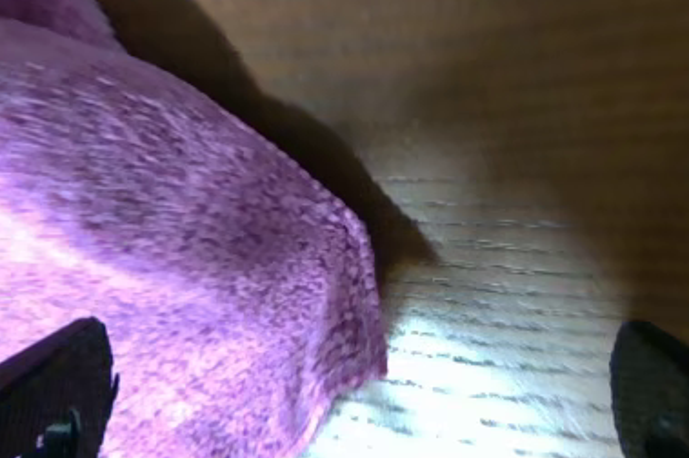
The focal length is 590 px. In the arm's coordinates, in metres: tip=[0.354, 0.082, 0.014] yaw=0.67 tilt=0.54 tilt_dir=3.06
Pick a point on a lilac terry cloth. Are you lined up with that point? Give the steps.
Lilac terry cloth: pixel (29, 189)
Spot straight below the gripper: (401, 322)
Offset right in the image ≈ -0.055 m
Offset up in the image ≈ 0.027 m
Image right, in the arm's axes = (cos(yaw), sin(yaw)) = (cos(0.67), sin(0.67)) = (0.784, 0.621)
Image up, in the arm's axes = (-sin(yaw), cos(yaw)) = (-0.621, 0.784)
Move = offset right × image right + offset up × image up = -0.055 × (0.784, 0.621) + 0.027 × (-0.621, 0.784) = (-0.060, -0.013) m
Target = tip + move = (0.354, 0.082) + (-0.060, -0.013) = (0.294, 0.069) m
Length of the move = √((-0.060)² + (-0.013)²) = 0.061 m
Lined up (within 0.02 m)? 0.061 ≥ 0.02, so no
